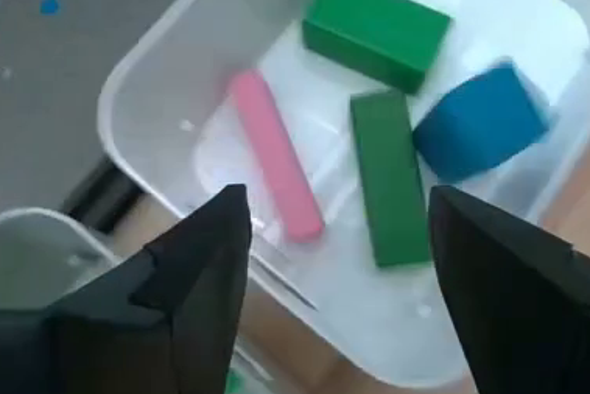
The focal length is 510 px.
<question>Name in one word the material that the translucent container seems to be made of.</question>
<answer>Plastic</answer>
<question>How far does the hand need to go straight ahead to be even with the pink bar at (274, 156)? Round it.</question>
<answer>About 0.10 meters along the axis.</answer>
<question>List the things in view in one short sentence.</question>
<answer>There are two green blocks, a blue block and a pink bar in a translucent container, part of another container, and the black jaws of a gripper.</answer>
<question>I want to know how far the green block at (375, 28) is from the camera. Round it.</question>
<answer>Roughly 0.21 meters from the viewpoint.</answer>
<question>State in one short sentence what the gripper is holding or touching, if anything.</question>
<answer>The gripper's jaws are open and don't appear to be holding anything.</answer>
<question>Is the gripper lined up with the pink bar at (274, 156) to within 0.01 meters?</question>
<answer>No</answer>
<question>Does aligning the hand with the blue block at (483, 123) involve moving right?</question>
<answer>Yes</answer>
